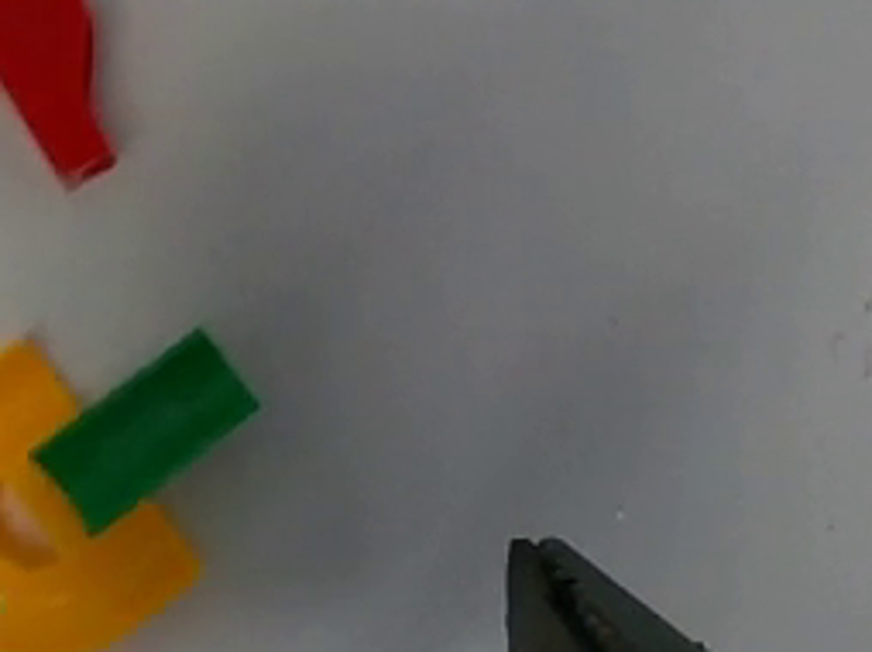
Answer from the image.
What does the green cylindrical brick near (183, 403) measure across (cm)? Leave out the unit. 1.6
I want to know how far the green cylindrical brick near (183, 403) is from the camera. Use cm. Leave out the unit. 20.4
What is the maximum extent of the green cylindrical brick near (183, 403) (cm)? Leave out the unit. 3.1
